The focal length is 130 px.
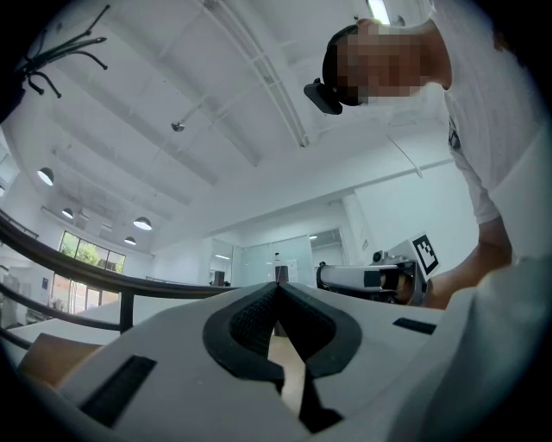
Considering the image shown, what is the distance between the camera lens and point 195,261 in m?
3.627

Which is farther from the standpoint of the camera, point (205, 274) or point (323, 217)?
point (323, 217)

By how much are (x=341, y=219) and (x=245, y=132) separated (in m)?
4.060

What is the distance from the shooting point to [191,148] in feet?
9.460

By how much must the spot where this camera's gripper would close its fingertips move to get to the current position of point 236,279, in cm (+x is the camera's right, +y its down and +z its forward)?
(-173.8, 239.3, 488.5)

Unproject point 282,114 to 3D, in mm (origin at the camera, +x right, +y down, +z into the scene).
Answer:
(80, -2168, 2236)

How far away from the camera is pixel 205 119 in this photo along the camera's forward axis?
231.8cm

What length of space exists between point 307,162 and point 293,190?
77.3cm

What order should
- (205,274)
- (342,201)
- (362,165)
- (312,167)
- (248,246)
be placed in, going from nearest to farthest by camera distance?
(362,165), (312,167), (205,274), (342,201), (248,246)

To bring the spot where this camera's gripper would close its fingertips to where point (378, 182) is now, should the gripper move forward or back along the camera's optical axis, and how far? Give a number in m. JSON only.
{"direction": "forward", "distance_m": 1.908}

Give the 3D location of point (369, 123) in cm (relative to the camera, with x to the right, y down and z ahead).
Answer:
(231.7, -248.2, 245.7)

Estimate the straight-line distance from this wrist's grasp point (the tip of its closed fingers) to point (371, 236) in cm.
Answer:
233.5

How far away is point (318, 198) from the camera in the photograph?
2459mm

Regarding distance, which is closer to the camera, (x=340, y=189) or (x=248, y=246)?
(x=340, y=189)

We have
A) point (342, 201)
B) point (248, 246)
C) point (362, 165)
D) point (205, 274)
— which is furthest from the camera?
point (248, 246)

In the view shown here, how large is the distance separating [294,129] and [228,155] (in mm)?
1925

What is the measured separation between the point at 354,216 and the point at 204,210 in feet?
15.059

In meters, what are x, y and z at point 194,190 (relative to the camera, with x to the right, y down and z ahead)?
(-3.038, -1.084, 4.180)

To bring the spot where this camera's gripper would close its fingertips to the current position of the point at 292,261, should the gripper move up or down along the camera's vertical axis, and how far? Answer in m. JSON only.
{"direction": "down", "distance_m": 1.437}

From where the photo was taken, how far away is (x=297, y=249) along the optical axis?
4.675 metres

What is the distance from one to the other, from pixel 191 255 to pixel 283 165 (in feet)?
13.138

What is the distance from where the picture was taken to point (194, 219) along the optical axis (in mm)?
4044

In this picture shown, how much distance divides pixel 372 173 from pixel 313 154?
4.470 ft

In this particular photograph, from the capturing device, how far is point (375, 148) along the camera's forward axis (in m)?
2.194

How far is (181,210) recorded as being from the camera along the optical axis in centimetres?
470.8

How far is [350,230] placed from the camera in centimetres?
413.4

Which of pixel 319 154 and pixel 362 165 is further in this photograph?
pixel 319 154
